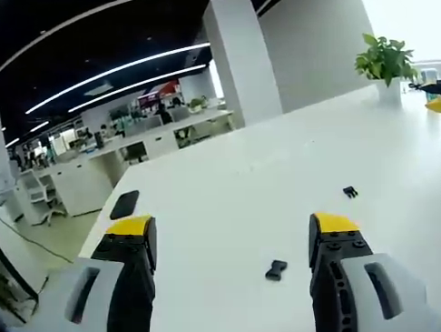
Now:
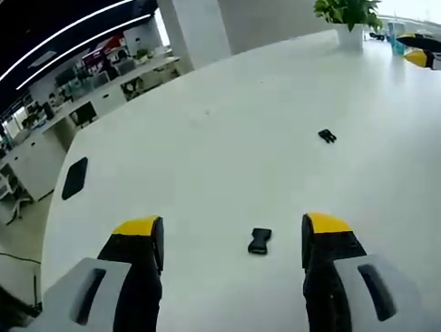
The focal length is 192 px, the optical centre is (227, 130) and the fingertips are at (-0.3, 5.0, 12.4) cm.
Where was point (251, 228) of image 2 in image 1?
[271, 260]
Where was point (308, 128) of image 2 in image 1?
[336, 184]
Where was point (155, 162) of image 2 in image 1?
[200, 204]
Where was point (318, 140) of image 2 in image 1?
[342, 195]
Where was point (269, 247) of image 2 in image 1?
[283, 275]
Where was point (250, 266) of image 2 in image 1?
[264, 288]
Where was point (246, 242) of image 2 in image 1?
[264, 270]
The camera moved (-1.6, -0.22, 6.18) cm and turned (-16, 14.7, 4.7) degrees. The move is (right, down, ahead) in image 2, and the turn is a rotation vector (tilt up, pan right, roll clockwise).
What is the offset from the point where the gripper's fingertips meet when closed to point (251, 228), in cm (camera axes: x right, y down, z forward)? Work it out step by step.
In image 1: (271, 260)
Lens distortion: too large to triangulate
Depth: about 18.9 cm
Right of the camera: about 2.6 cm
Down from the camera: about 10.6 cm
From the fingertips = (right, down, depth) - fingertips = (2.6, 10.6, 18.9) - (-0.3, 5.0, 12.4) = (2.9, 5.6, 6.5) cm
Between the fingers? no
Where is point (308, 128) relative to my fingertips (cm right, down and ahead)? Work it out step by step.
In image 1: (336, 184)
Lens distortion: too large to triangulate
Depth: about 31.1 cm
Right of the camera: about 14.1 cm
Down from the camera: about -0.3 cm
From the fingertips = (right, down, depth) - fingertips = (14.1, -0.3, 31.1) - (-0.3, 5.0, 12.4) = (14.4, -5.3, 18.7) cm
Between the fingers? no
